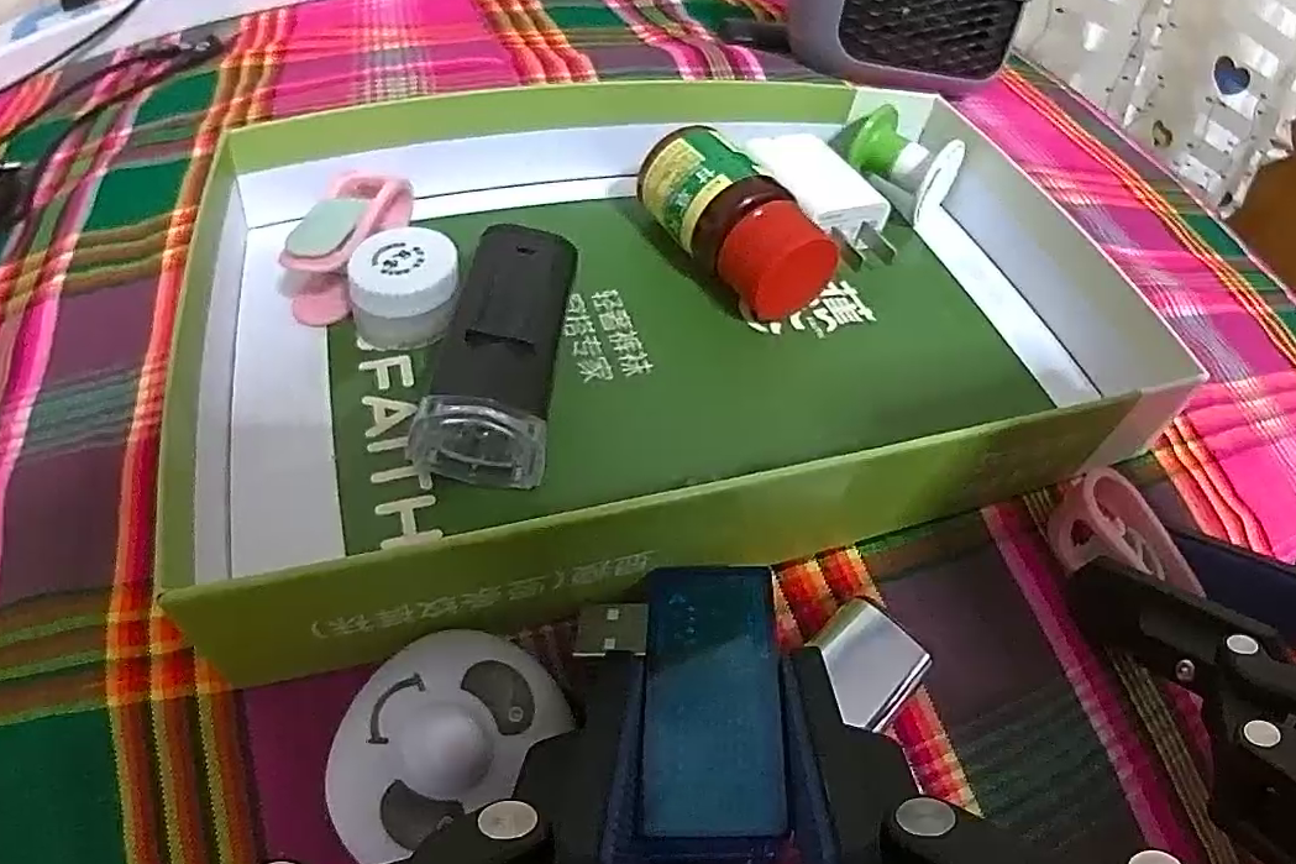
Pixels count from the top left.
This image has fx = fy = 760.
Query: If the gripper is at the image centre, which way, right or left, must it move in the image to get away from the silver lighter?
Result: left
Query: If you stood in front of the camera looking at it, would the silver lighter be on your left?
Result: yes
